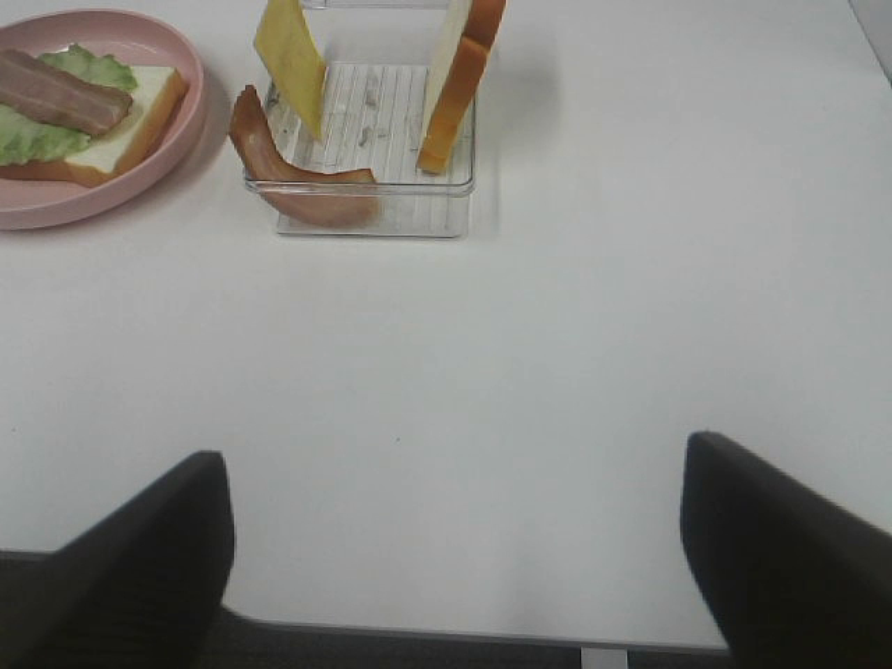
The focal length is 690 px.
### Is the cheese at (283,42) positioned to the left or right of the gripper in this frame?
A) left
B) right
A

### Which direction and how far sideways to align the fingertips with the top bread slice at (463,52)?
1.6 centimeters right

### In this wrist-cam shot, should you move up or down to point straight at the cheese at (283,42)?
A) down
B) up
B

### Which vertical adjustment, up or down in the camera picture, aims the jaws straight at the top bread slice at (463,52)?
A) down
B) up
B

